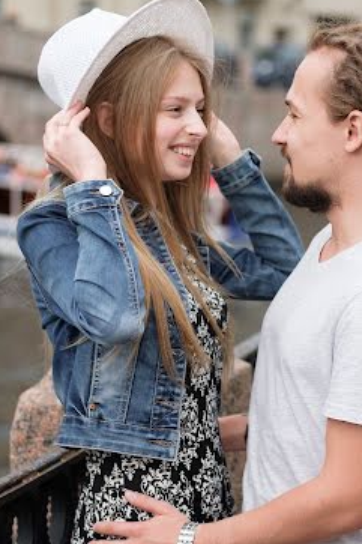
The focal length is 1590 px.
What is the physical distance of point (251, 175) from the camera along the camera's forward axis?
8.56 ft

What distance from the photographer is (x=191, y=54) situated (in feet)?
7.49

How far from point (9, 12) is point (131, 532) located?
116 ft

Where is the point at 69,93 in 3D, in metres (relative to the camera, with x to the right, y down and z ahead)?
(-0.15, -0.25, 2.19)

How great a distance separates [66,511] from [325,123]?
80 cm

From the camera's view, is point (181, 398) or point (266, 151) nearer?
point (181, 398)

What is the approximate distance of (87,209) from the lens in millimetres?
2073

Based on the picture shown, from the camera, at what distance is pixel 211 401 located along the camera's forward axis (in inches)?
88.3

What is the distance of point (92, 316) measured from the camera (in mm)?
2022

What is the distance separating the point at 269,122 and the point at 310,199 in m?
29.5

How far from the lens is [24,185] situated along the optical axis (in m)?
23.0

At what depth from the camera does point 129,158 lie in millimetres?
2222

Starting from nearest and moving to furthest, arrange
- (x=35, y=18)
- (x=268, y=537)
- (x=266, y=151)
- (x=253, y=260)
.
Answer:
1. (x=268, y=537)
2. (x=253, y=260)
3. (x=266, y=151)
4. (x=35, y=18)

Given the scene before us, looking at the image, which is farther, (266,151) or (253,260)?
(266,151)

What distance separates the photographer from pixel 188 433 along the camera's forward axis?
217 centimetres

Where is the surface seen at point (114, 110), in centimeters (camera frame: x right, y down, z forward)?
(-9, -22, 221)

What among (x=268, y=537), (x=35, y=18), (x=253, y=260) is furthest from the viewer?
(x=35, y=18)

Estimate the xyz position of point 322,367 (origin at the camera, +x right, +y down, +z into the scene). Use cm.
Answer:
(18, 12, 201)

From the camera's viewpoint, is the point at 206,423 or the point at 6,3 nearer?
the point at 206,423

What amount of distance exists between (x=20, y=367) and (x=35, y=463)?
12.7 meters

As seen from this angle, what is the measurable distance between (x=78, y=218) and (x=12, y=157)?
21581 mm

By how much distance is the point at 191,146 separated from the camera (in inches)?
88.0

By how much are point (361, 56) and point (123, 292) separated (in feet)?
1.41
